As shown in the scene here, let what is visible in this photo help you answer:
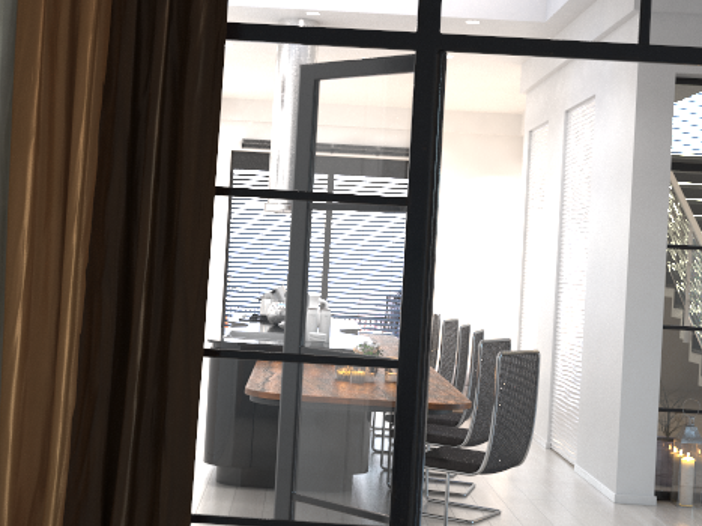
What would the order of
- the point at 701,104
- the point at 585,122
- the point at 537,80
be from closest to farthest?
the point at 701,104 → the point at 585,122 → the point at 537,80

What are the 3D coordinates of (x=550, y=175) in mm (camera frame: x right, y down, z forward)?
(1663, -738, 11245)

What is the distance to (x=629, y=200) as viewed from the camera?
8509 mm

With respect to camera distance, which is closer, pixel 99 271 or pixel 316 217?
pixel 99 271

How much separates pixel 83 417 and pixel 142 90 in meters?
0.98

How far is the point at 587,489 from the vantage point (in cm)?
893

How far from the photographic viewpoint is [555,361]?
10.8 m

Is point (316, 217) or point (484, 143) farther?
point (484, 143)

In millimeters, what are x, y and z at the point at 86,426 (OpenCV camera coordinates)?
(-775, 478, 3879)

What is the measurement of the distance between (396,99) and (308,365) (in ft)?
2.91

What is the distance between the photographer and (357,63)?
422 centimetres

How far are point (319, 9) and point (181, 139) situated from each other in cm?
70

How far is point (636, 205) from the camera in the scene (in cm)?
846

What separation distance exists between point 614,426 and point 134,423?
17.5ft

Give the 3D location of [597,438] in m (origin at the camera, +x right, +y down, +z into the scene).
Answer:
(1.63, 1.16, 9.05)

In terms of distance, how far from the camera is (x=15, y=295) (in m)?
3.84

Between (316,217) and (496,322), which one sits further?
(496,322)

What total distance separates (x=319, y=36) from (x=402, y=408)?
3.94ft

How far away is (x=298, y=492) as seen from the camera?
13.8 ft

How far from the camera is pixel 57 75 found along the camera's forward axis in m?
3.89

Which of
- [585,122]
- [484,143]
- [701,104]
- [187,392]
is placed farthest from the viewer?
[484,143]

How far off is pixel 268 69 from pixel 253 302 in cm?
74

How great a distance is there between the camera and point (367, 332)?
4.22 meters
